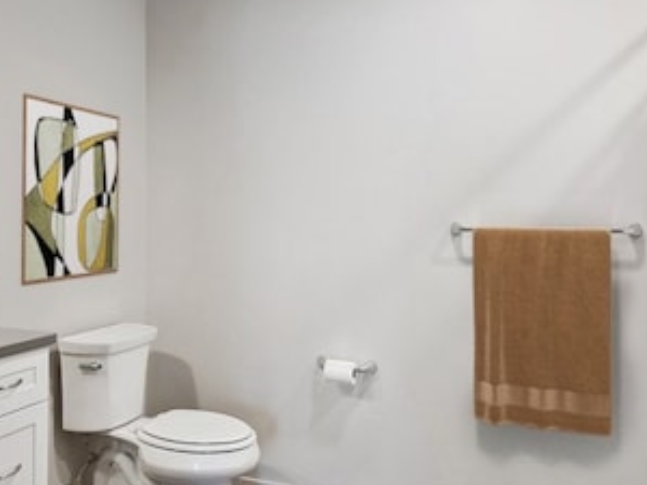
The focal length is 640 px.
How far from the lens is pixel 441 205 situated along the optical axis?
8.33 ft

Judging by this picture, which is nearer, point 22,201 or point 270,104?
point 22,201

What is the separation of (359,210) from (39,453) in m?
1.47

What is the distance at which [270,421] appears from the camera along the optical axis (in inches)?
111

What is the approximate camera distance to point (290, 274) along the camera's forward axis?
2760 millimetres

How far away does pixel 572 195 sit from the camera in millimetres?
2389

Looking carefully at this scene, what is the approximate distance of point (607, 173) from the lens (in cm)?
235

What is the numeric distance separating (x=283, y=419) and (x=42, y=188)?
138cm

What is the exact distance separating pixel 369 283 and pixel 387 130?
625 mm

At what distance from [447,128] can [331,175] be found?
51 cm

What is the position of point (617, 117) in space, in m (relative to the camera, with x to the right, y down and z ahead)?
(1.03, -0.44, 2.33)

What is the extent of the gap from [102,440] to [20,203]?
1024 mm

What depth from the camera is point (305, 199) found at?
2.73 m

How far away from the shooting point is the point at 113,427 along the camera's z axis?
7.95ft

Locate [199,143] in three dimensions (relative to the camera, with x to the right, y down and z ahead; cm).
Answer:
(-57, -46, 288)

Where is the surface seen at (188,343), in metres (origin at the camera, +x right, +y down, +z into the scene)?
(-0.63, 0.46, 2.93)

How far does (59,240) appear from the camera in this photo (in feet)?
7.99

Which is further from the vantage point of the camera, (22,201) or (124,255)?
(124,255)

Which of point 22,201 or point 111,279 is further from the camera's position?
point 111,279

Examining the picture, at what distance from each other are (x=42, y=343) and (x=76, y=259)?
777 millimetres

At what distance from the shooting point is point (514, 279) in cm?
237
